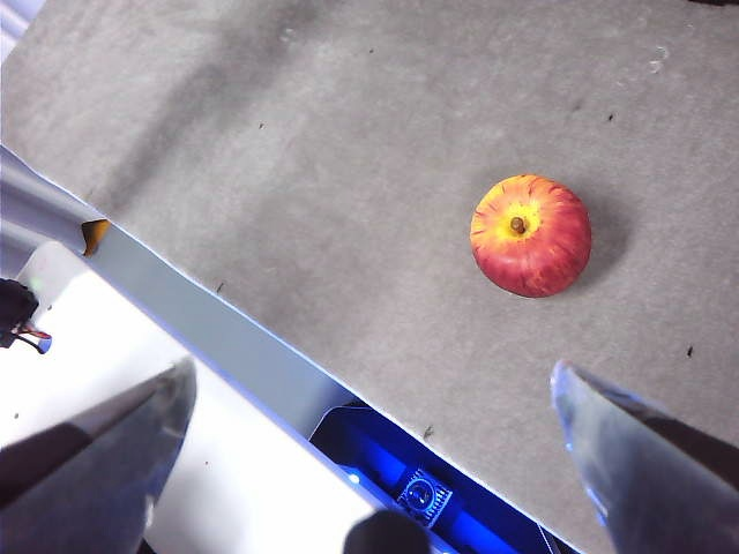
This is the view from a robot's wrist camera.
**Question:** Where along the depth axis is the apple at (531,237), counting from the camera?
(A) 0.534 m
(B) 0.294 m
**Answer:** B

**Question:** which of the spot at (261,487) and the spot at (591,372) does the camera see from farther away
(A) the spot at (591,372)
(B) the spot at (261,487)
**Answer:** B

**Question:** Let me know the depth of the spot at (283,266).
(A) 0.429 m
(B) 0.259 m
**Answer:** A

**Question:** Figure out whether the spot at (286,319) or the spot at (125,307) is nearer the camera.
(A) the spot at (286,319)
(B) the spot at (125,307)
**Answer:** A

